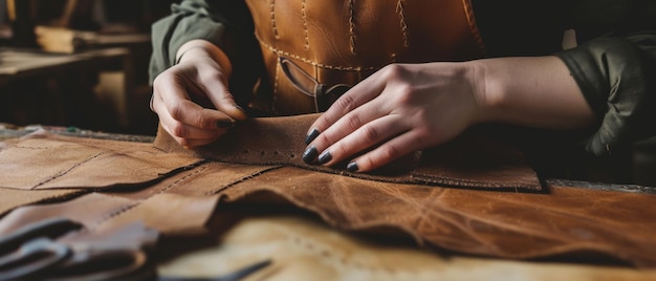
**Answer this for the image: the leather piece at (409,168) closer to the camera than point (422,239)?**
no

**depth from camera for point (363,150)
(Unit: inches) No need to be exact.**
I'd say 30 in.

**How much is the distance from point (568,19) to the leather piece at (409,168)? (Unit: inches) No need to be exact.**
Estimated: 10 in.

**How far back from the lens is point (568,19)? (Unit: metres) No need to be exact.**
About 0.85 m from the camera.

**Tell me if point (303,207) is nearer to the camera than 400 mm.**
no

